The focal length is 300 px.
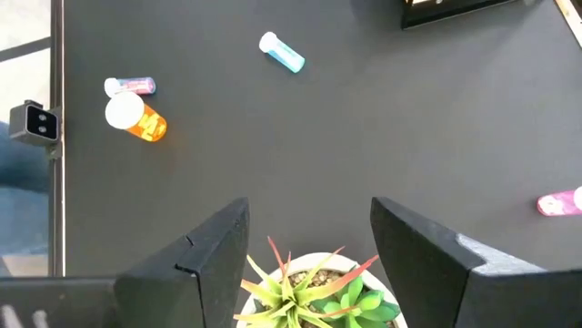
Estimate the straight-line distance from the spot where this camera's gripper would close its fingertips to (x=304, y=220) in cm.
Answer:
25.6

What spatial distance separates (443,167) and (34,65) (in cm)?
224.5

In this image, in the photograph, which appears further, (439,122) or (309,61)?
(309,61)

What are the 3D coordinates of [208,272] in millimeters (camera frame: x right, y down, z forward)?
(-18, 25, 65)

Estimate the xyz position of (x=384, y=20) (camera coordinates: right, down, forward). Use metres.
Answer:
(0.133, -0.198, 0.413)

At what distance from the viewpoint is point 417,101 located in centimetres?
37.7

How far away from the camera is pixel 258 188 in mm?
377

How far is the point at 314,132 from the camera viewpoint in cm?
38.5

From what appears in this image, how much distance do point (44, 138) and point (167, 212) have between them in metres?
0.207

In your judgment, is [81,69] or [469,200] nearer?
[469,200]

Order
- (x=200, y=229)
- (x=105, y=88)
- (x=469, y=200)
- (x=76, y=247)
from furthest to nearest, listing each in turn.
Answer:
1. (x=105, y=88)
2. (x=76, y=247)
3. (x=469, y=200)
4. (x=200, y=229)

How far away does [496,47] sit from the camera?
0.381 metres

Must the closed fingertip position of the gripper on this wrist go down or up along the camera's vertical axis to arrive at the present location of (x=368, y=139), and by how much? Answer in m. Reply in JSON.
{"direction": "up", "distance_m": 0.045}

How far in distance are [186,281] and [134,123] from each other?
0.349 meters

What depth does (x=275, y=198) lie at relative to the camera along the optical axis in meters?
0.371

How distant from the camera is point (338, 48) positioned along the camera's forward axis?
0.411m

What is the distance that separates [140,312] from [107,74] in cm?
51.4

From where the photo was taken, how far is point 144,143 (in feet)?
1.361

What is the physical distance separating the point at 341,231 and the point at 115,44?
450 millimetres

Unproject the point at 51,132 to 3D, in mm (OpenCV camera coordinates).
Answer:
(-341, -41, 416)

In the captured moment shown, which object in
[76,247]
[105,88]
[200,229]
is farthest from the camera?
[105,88]

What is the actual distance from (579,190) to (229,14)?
48.0 centimetres

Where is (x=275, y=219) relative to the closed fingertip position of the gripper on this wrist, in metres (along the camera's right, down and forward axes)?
(-0.028, 0.053, 0.255)

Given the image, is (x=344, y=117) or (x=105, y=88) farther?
(x=105, y=88)

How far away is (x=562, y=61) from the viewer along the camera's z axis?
14.35 inches

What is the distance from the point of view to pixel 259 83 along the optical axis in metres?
0.414

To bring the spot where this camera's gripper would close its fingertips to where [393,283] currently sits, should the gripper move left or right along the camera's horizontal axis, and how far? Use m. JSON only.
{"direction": "right", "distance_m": 0.021}
